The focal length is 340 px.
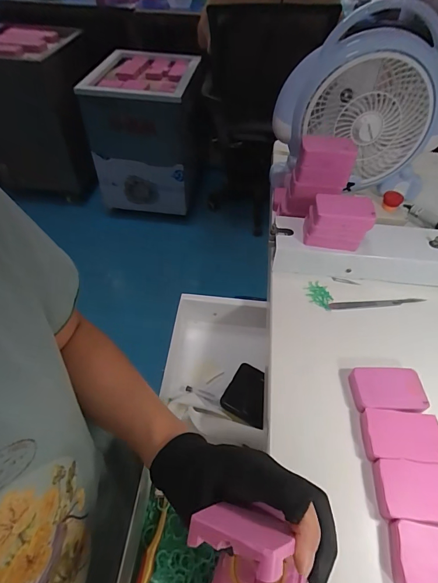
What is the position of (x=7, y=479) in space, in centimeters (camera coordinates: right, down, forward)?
(-12.5, 11.1, 19.9)

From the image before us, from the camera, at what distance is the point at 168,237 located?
5.812 ft

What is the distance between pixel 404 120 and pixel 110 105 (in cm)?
118.9

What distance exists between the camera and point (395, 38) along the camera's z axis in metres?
0.449

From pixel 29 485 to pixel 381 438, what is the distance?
0.963 feet

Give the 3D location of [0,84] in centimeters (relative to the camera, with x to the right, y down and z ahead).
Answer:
(-89.7, -85.2, 138.6)

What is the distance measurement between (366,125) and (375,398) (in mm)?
388

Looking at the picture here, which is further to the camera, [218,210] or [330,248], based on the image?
[218,210]

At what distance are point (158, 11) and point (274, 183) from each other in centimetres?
156.4

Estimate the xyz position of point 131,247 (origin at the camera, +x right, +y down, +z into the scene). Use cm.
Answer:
(-46.8, -23.5, 180.5)

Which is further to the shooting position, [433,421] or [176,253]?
[176,253]

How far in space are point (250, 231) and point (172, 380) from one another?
1.319m

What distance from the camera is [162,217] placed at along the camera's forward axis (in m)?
1.687

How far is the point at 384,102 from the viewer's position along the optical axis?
18.98 inches

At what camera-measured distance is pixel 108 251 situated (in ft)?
5.946

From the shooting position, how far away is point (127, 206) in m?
1.662

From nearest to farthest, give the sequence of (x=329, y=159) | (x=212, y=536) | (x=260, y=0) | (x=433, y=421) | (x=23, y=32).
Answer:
(x=212, y=536), (x=433, y=421), (x=329, y=159), (x=260, y=0), (x=23, y=32)

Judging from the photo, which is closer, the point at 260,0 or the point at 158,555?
the point at 158,555

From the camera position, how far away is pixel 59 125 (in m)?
1.432

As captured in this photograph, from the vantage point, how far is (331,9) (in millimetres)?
1022

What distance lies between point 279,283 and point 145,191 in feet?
4.227

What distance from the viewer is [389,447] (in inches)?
12.42

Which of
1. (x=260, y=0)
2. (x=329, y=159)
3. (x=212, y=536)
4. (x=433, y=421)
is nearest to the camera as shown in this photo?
(x=212, y=536)
